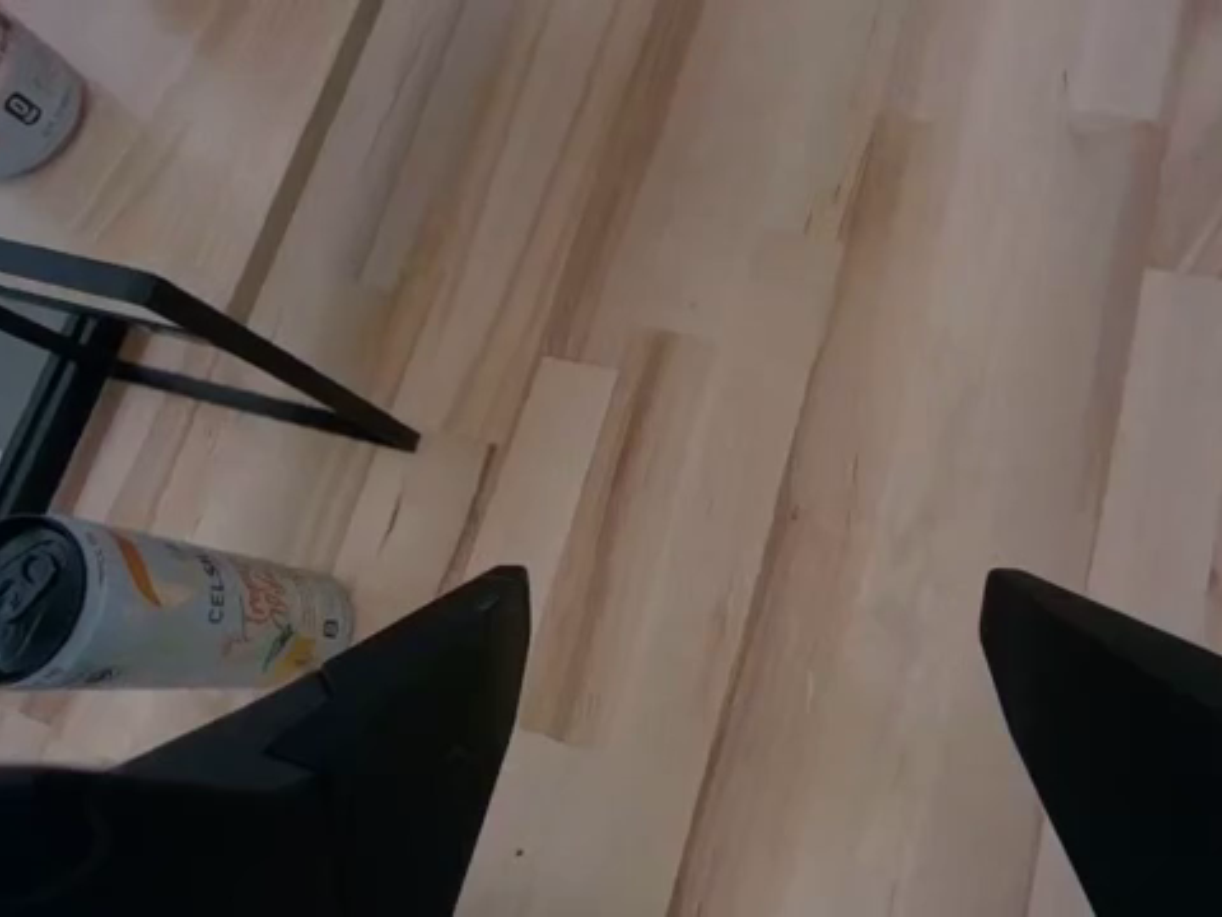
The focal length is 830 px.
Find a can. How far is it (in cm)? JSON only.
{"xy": [80, 602], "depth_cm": 25.8}
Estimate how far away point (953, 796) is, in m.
0.342
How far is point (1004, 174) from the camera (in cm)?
40.7
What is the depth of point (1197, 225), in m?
0.385
